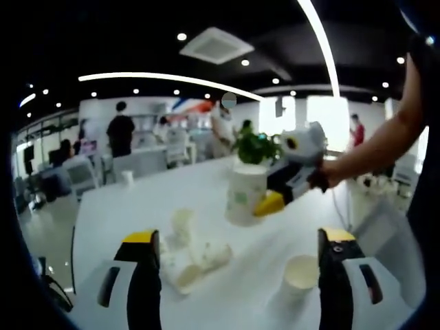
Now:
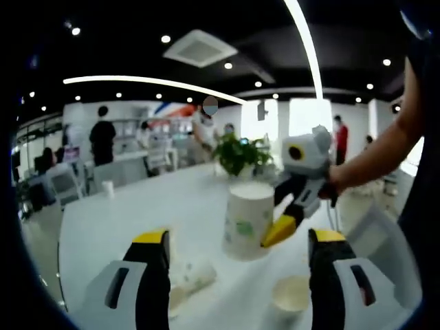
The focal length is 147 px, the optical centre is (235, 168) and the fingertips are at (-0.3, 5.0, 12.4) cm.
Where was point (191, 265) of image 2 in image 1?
[209, 244]
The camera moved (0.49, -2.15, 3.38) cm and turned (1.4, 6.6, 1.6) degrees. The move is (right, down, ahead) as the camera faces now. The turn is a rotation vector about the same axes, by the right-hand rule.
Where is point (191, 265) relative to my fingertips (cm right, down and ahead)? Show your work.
In image 1: (209, 244)
Lens distortion: too large to triangulate
Depth by eye ≈ 23.8 cm
Right of the camera ≈ -8.7 cm
Down from the camera ≈ 19.2 cm
Offset = (right, down, depth) - fingertips = (-8.7, 19.2, 23.8) - (-0.3, 5.0, 12.4) = (-8.4, 14.2, 11.4) cm
Would closing now pinch that exact spot? no
